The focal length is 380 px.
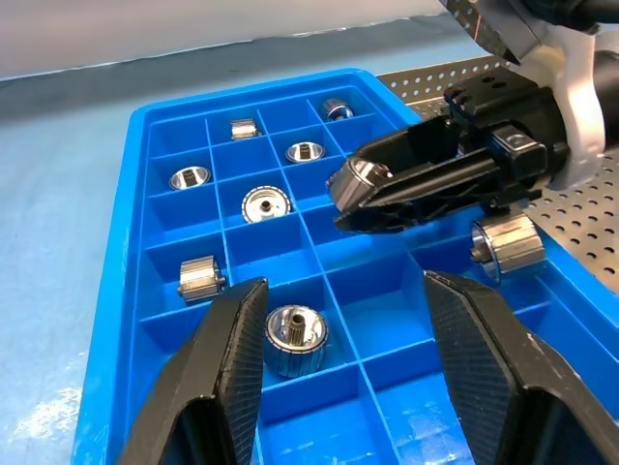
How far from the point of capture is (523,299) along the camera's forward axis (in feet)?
0.643

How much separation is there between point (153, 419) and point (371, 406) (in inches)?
5.04

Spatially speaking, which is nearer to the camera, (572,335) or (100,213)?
(572,335)

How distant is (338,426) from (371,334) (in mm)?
56

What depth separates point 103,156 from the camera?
393 millimetres

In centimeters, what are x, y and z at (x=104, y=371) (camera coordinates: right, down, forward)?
(-8.2, 5.5, 15.1)

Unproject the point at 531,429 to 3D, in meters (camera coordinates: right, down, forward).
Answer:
(0.037, 0.032, 0.063)

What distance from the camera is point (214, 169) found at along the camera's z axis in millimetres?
297

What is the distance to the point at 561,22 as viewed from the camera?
5.42 inches

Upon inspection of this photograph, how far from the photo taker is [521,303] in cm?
19.6

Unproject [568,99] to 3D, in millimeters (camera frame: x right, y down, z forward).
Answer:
(110, -58, 157)

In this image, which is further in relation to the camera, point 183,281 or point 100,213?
point 100,213

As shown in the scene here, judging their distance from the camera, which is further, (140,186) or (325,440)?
(140,186)

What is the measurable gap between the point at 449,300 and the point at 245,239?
0.582 feet

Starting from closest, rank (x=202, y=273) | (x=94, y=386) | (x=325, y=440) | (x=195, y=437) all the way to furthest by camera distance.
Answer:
(x=195, y=437) < (x=94, y=386) < (x=325, y=440) < (x=202, y=273)

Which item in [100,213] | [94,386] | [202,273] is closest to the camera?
[94,386]

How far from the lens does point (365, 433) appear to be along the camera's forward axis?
0.182 metres

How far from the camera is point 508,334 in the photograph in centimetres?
7.0

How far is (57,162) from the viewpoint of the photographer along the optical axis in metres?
0.394

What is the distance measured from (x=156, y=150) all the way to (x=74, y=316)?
0.146 m

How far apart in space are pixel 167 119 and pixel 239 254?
161 millimetres

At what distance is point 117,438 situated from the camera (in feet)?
0.455

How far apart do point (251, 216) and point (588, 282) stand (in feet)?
0.645
